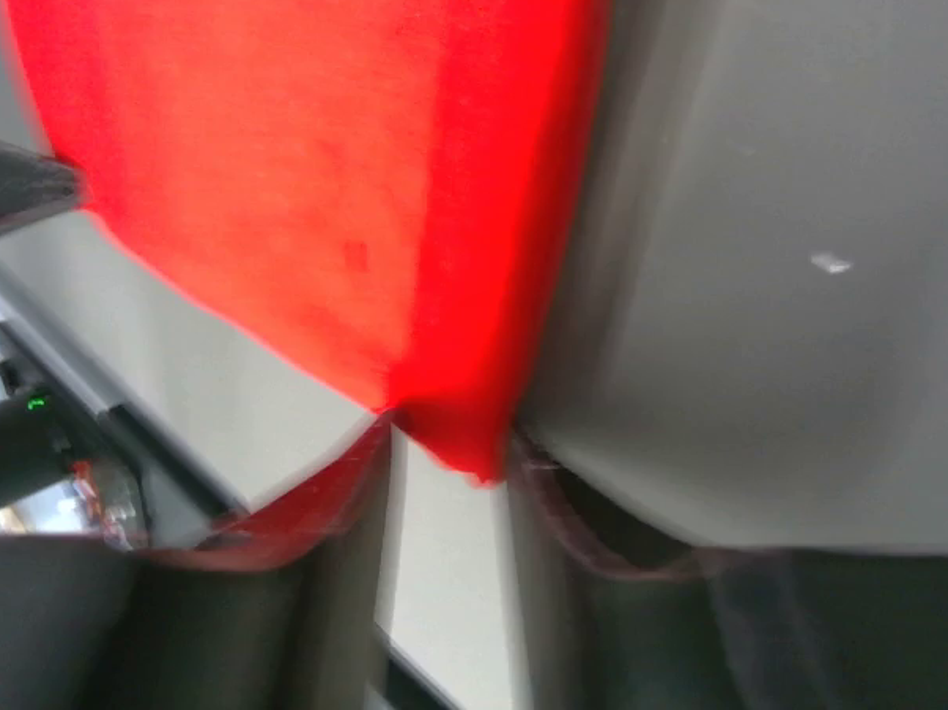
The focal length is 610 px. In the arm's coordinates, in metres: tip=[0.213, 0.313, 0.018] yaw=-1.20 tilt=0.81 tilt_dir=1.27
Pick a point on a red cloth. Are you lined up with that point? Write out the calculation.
Red cloth: pixel (333, 142)
Going straight down, the gripper lands at: (449, 409)
Error right in the image ≈ -0.031 m
Error up in the image ≈ 0.062 m
Image right, in the arm's axes = (cos(yaw), sin(yaw)) = (cos(-1.20), sin(-1.20)) = (0.362, -0.932)
Image up, in the arm's axes = (-sin(yaw), cos(yaw)) = (0.932, 0.362)
Move = error right × image right + error up × image up = -0.031 × (0.362, -0.932) + 0.062 × (0.932, 0.362) = (0.047, 0.051) m
Goal = tip + move = (0.213, 0.313) + (0.047, 0.051) = (0.260, 0.364) m
Distance to move = √(0.047² + 0.051²) = 0.069 m
Lined up (within 0.02 m)? 0.069 ≥ 0.02, so no
